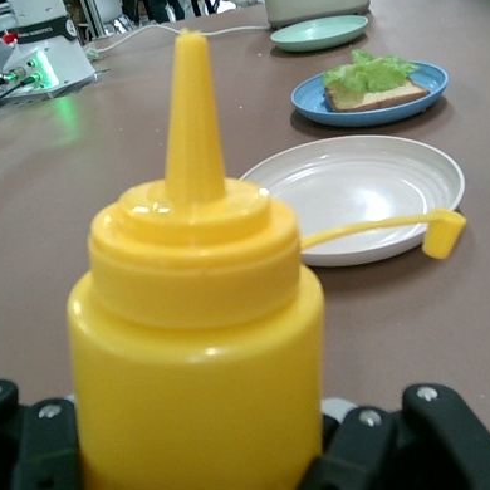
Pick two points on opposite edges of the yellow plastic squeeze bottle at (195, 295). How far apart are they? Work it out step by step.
True span ≈ 5.2 cm
Opposite edges: (90, 228), (321, 375)
Apparent span = √((321 − 90)² + (375 − 228)²) = 274 px
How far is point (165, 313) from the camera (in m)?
0.082
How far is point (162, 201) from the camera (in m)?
0.089
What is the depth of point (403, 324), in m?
0.306
